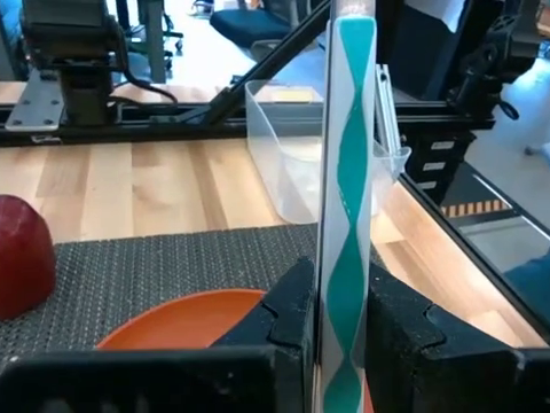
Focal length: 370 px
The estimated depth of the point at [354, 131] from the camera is 8 cm.
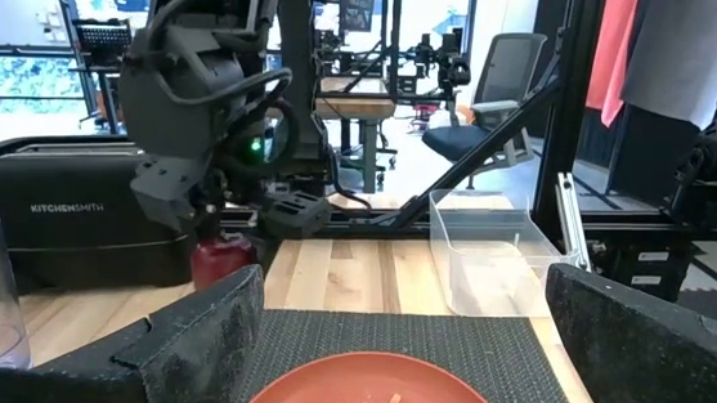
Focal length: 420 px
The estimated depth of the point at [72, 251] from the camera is 47 cm.
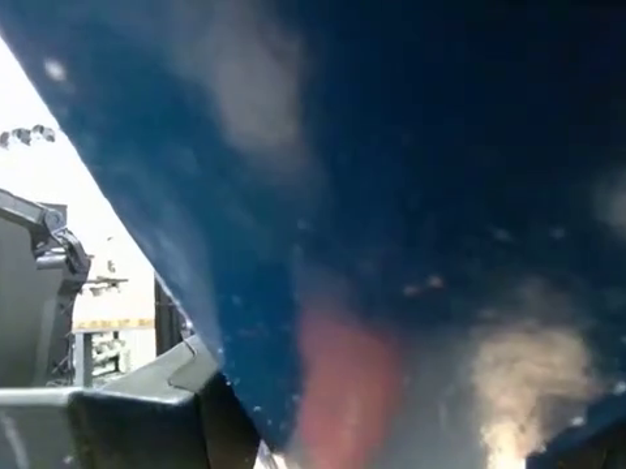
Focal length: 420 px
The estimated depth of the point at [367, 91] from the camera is 4 cm.
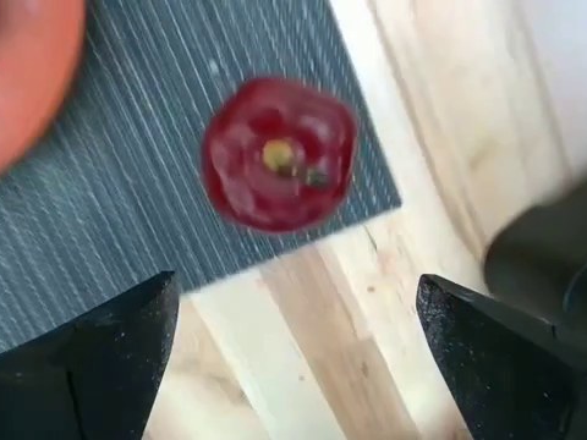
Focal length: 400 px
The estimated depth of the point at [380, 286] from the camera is 23 cm.
